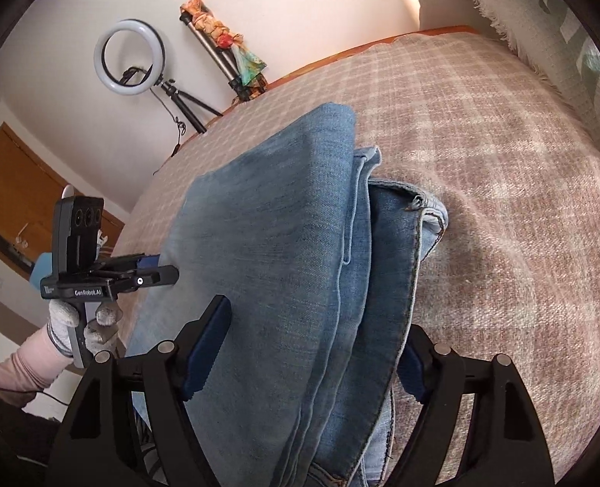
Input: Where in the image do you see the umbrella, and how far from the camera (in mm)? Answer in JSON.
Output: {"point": null, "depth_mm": null}
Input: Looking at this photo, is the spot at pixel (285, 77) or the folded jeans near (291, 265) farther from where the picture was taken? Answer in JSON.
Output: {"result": "spot at pixel (285, 77)"}
